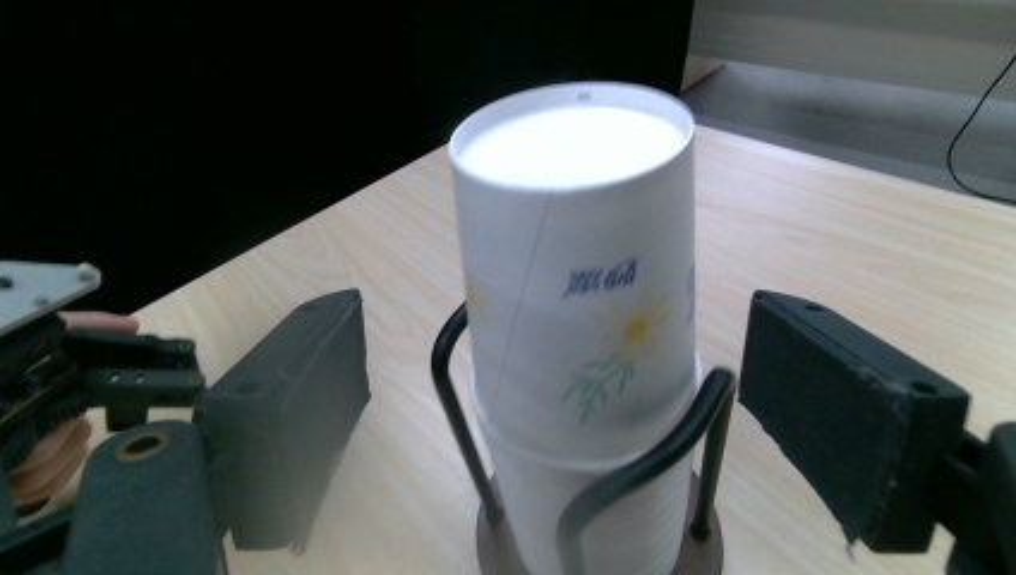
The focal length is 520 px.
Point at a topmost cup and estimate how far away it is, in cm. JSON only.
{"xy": [573, 152], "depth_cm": 10.9}
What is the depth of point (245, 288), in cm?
42.5
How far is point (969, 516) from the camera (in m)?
0.062
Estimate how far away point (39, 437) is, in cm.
22.9
